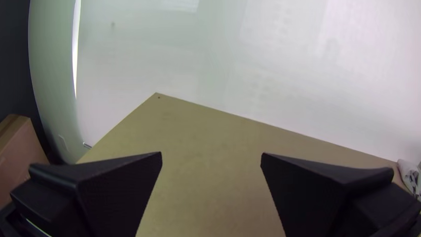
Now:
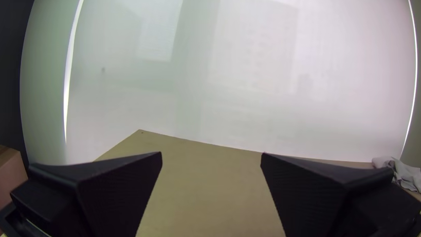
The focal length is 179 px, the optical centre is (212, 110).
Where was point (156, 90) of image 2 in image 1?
[177, 47]
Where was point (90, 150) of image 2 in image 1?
[102, 112]
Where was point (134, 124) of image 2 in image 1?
[151, 87]
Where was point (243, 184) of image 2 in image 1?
hidden
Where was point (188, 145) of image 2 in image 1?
[213, 117]
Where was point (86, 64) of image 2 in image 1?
[95, 19]
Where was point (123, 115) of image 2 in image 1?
[137, 75]
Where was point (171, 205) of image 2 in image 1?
[186, 212]
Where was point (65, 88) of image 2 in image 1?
[73, 47]
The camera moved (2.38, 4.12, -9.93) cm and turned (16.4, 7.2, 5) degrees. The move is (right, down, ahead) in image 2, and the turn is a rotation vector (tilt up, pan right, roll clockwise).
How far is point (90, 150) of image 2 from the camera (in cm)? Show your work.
Same point in image 1: (102, 112)
Lens distortion: too large to triangulate
Depth by eye ≈ 60.9 cm
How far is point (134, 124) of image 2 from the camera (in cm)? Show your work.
Same point in image 1: (151, 87)
Lens distortion: too large to triangulate
Depth by eye ≈ 58.5 cm
